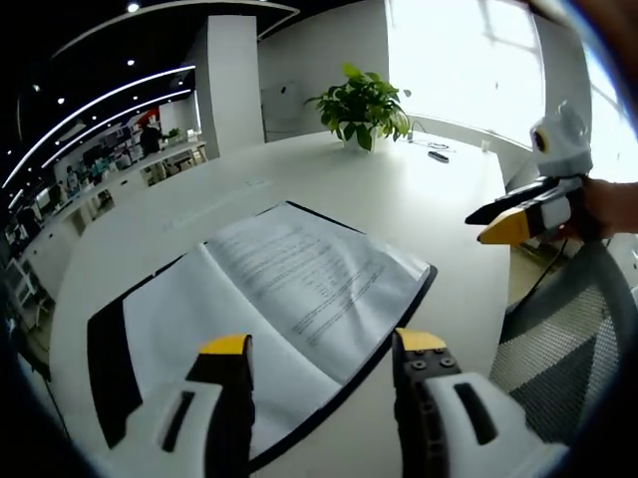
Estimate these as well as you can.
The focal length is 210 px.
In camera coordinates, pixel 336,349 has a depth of 17.1 cm.
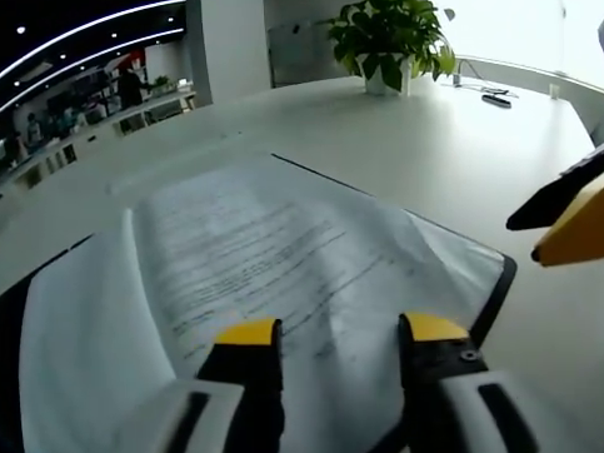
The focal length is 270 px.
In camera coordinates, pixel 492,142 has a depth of 31.5 cm.
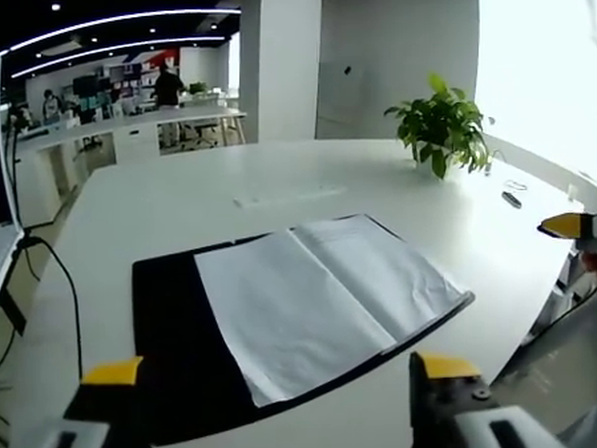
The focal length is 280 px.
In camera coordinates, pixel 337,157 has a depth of 107.2 cm.
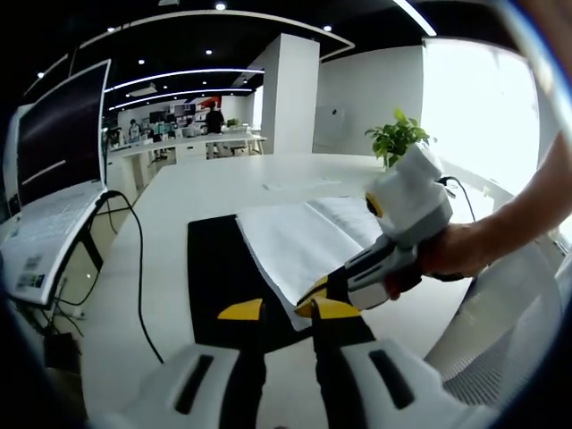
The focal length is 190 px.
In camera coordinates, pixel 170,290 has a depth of 21.9 cm.
